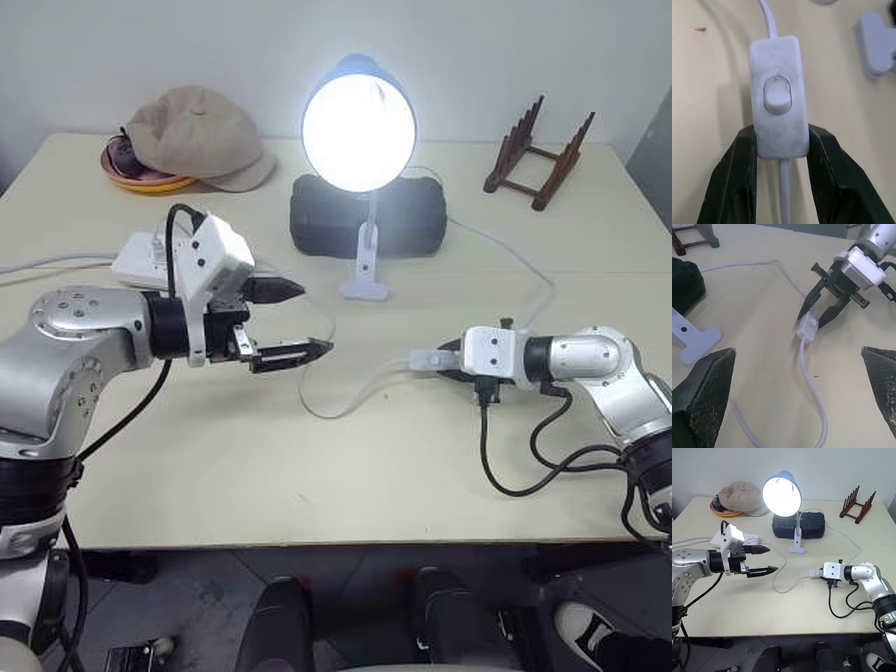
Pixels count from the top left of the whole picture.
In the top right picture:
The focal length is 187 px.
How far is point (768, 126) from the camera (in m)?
0.08
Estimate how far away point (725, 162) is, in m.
0.07
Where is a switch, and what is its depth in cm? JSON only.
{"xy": [777, 96], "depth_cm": 8.0}
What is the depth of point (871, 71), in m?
0.15
